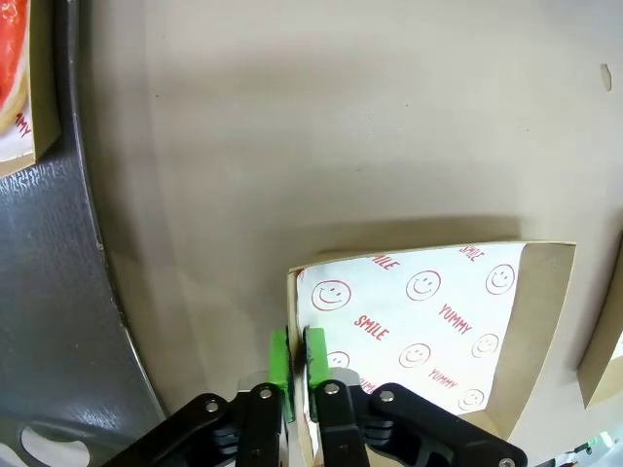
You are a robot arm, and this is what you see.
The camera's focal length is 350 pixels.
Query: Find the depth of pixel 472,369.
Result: Approx. 190 millimeters
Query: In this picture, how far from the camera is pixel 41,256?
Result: Approx. 150 millimeters
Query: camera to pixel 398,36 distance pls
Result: Approx. 129 millimeters
